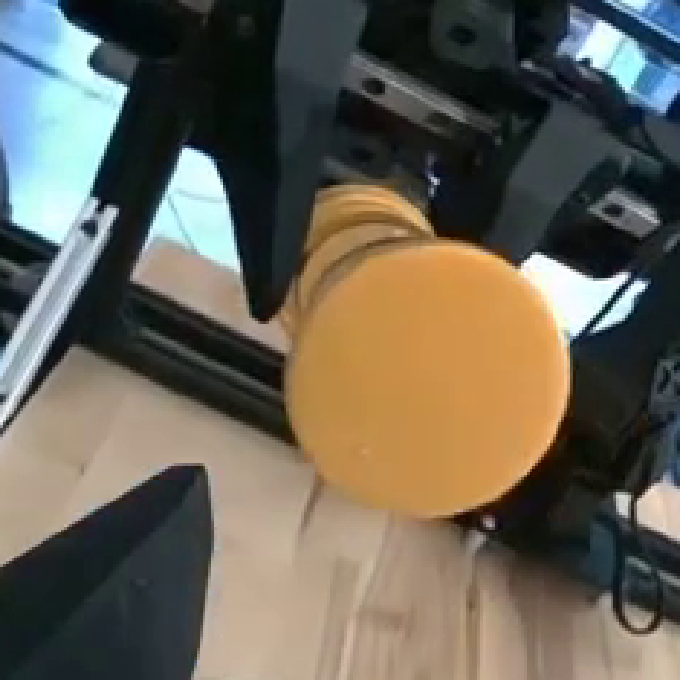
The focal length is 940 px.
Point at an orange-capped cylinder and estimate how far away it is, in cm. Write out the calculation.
Position in the image: (429, 345)
Endpoints: (377, 507), (460, 245)
Size in pixels = √((460 - 377)² + (507 - 245)²) = 275 px
Real size ≈ 4.1 cm
Distance = focal length · real size / size in pixels = 940 · 4.1 / 275 = 14.0 cm
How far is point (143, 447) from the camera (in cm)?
59.0
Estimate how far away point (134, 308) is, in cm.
66.2
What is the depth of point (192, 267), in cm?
77.8
